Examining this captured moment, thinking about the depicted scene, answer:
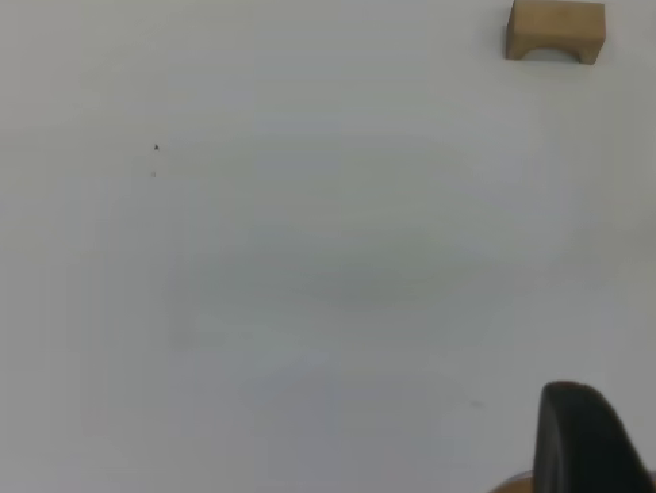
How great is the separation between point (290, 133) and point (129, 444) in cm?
22.7

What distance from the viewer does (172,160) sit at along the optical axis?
560mm

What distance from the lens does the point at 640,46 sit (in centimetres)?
58.5

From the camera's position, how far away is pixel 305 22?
60.3 cm

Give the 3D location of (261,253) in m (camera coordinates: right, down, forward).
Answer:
(-0.042, 0.005, 0.531)

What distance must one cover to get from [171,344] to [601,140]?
1.025ft

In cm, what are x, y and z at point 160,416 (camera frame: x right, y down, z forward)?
(-9.9, 10.0, 49.2)

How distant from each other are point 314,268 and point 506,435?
15.5cm

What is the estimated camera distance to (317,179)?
55.1cm

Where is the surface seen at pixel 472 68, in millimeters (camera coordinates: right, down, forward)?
(102, -125, 583)

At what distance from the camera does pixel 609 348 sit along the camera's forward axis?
0.498 metres

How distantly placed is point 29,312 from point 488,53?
35.4 cm

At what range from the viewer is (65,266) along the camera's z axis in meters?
0.532

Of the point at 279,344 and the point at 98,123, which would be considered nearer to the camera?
the point at 279,344

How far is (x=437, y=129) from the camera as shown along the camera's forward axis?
56.4cm

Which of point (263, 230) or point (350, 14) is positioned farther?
point (350, 14)

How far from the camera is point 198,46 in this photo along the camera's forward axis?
59.7 centimetres

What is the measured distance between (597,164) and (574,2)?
0.446ft

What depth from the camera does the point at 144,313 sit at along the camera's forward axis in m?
0.517

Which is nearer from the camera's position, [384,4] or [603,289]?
[603,289]

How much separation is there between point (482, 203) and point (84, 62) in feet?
0.970
